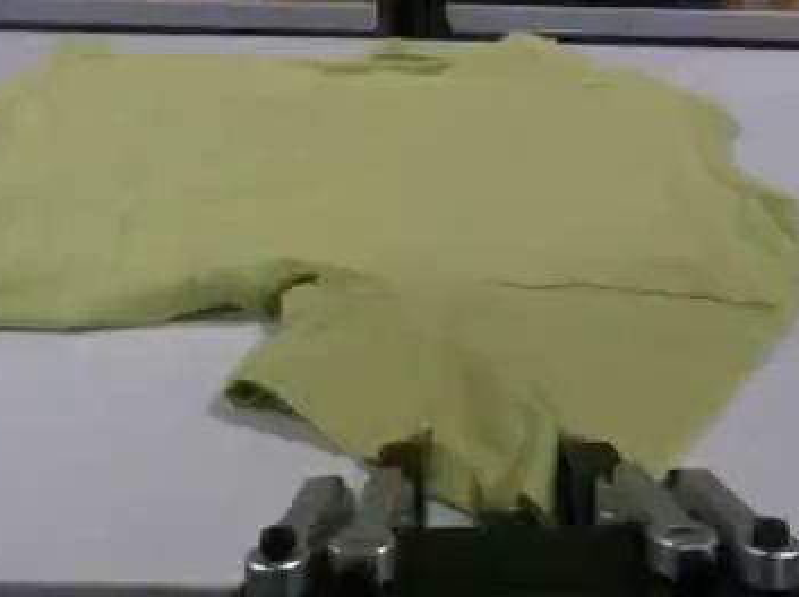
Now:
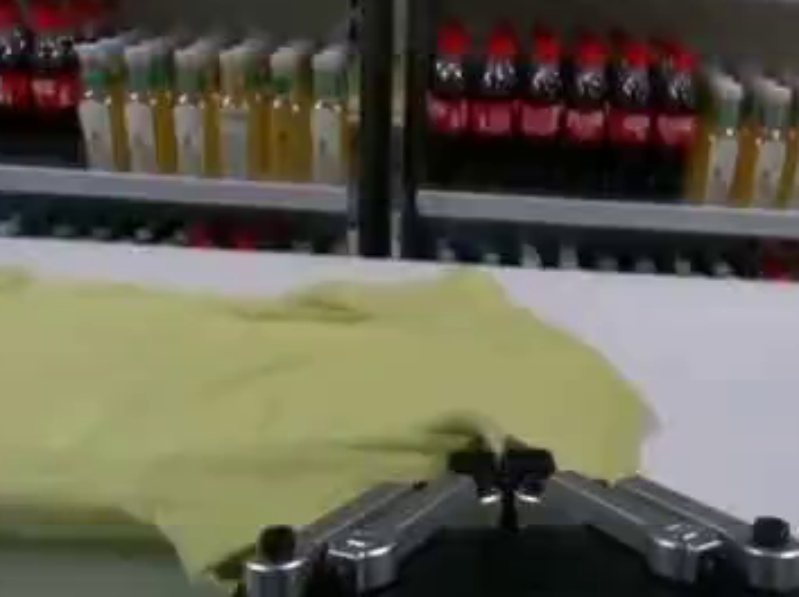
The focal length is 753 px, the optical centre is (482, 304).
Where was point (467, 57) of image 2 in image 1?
out of view
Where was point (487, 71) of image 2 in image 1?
out of view
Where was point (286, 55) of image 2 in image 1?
out of view
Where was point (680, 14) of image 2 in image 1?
out of view
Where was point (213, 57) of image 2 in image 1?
out of view
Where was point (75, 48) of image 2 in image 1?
out of view
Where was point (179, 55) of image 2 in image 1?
out of view
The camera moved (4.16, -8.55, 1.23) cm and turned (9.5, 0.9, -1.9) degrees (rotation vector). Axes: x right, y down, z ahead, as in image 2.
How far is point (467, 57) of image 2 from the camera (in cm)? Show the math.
Match in image 1: out of view, so can't triangulate
Depth ≈ 114.5 cm
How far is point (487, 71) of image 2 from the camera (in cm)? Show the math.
Match in image 1: out of view, so can't triangulate
Depth ≈ 115.1 cm
